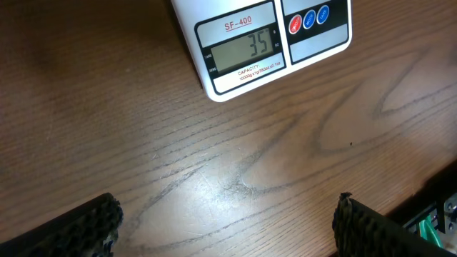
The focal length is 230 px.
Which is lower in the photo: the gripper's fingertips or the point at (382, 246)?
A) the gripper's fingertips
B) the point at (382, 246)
B) the point at (382, 246)

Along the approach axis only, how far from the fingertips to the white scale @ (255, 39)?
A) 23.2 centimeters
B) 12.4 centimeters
B) 12.4 centimeters

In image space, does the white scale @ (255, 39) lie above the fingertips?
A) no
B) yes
B) yes

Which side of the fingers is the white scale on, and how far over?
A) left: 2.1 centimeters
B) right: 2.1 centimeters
B) right: 2.1 centimeters

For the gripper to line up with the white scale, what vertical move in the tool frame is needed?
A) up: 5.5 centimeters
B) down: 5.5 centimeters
A) up: 5.5 centimeters

